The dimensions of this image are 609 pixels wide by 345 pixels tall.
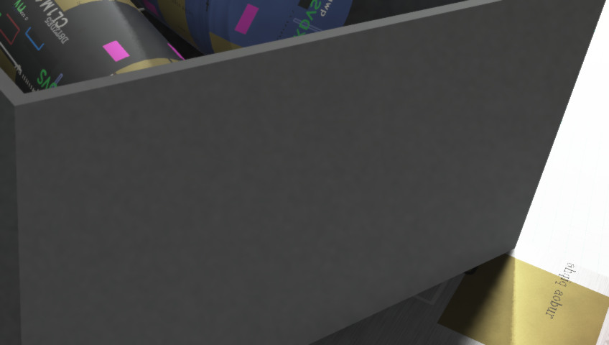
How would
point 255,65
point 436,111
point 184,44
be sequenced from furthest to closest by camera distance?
point 184,44
point 436,111
point 255,65

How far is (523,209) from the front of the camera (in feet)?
1.675

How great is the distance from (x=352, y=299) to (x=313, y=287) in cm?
3.5

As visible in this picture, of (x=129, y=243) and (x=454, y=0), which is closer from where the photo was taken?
(x=129, y=243)

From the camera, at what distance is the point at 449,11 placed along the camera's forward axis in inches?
14.54

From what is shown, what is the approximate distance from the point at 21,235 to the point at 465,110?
21.2 cm

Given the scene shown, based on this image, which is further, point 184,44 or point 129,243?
point 184,44

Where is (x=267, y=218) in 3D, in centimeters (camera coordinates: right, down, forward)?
(-1.5, 1.8, 36.6)

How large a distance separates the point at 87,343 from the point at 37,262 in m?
0.051

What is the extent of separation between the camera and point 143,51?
0.359 m

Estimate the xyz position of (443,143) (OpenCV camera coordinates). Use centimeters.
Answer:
(6.4, -1.3, 42.0)

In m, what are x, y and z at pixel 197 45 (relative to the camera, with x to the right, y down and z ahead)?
(-0.049, -0.058, 0.414)

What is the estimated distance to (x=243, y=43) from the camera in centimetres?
39.9

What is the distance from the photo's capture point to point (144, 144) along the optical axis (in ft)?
0.993

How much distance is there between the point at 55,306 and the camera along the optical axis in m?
0.317

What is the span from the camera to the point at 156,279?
34.4 centimetres

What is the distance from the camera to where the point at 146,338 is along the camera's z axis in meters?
0.359

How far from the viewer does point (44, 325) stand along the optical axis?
0.319 metres

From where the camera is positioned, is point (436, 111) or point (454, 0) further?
point (454, 0)

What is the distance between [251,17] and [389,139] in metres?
0.079

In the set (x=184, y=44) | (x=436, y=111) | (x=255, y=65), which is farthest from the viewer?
(x=184, y=44)

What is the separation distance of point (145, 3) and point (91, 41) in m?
0.084

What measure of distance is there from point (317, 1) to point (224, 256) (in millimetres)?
129
